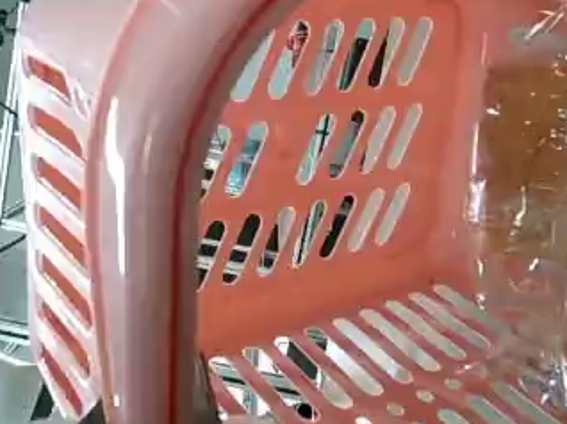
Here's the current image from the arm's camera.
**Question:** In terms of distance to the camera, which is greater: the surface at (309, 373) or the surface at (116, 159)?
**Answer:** The surface at (309, 373)

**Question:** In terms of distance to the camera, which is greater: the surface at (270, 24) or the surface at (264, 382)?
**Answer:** The surface at (264, 382)

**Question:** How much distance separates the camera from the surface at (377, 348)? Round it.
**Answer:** 27 centimetres

